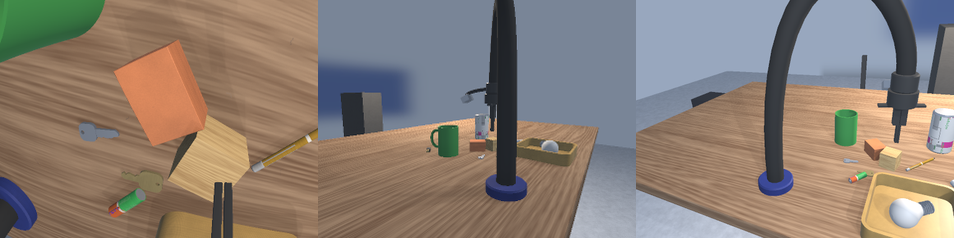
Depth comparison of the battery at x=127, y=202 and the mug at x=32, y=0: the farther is the battery.
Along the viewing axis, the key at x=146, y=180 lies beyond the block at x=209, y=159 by 7.4cm.
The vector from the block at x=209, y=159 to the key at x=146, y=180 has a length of 9.4cm.
